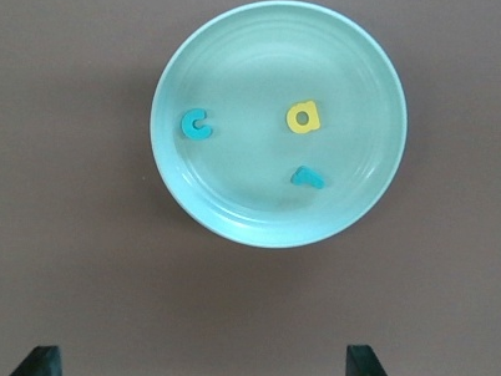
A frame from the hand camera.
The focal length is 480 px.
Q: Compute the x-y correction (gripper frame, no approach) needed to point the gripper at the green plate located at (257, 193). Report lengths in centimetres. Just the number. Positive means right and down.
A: (2.8, -2.4)
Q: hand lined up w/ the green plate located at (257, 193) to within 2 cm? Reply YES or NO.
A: NO
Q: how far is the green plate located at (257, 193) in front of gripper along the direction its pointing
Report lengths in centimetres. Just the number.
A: 24.9
